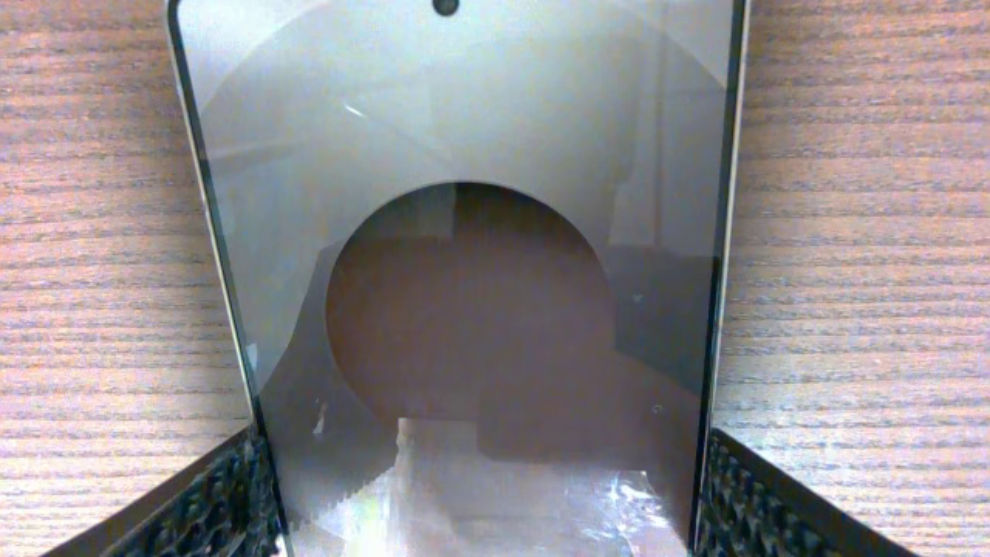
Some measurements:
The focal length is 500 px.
How far to the side of the end effector does the phone seen at column 466, row 153 lie? Answer in millimetres.
Left by 4 millimeters.

Find the depth of the phone seen at column 466, row 153.
[1] 108 millimeters
[2] 71 millimeters
2

